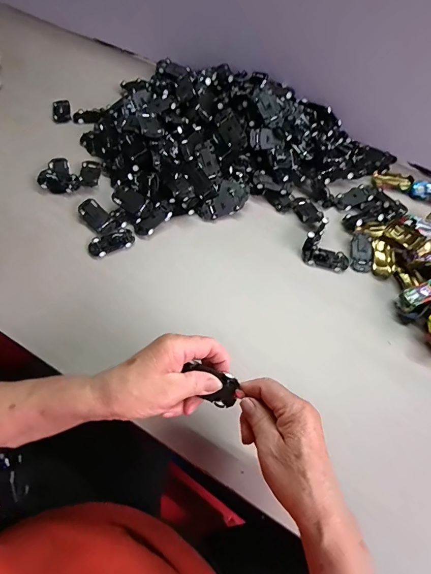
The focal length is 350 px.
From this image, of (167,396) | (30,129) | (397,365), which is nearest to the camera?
(167,396)

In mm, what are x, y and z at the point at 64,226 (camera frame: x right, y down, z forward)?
(-225, -90, 522)

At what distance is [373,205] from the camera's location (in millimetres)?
551

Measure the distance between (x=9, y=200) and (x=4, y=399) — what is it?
0.365 meters

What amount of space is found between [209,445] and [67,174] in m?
0.452

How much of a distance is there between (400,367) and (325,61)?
0.912 m

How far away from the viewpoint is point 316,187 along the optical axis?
1.839 ft

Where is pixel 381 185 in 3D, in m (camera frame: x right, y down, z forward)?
(0.275, -0.168, 0.581)

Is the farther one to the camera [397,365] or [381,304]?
[381,304]

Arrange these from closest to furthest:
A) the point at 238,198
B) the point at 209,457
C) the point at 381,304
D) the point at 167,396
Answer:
the point at 167,396 < the point at 209,457 < the point at 381,304 < the point at 238,198

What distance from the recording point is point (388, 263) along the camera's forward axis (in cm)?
51.1

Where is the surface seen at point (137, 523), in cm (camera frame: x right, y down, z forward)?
(-8.1, 24.6, 36.5)

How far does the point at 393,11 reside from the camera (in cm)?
84.5

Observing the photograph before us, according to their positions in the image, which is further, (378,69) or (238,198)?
(378,69)

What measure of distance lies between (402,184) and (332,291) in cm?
25.7

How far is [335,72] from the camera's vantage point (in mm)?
1001

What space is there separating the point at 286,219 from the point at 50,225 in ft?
1.176

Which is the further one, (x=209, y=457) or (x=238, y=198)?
(x=238, y=198)

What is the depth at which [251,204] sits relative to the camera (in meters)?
0.551

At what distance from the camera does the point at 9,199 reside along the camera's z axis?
54.1 centimetres

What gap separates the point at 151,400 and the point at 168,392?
16 millimetres

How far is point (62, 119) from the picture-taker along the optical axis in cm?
63.1

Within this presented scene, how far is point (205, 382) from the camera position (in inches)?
12.63
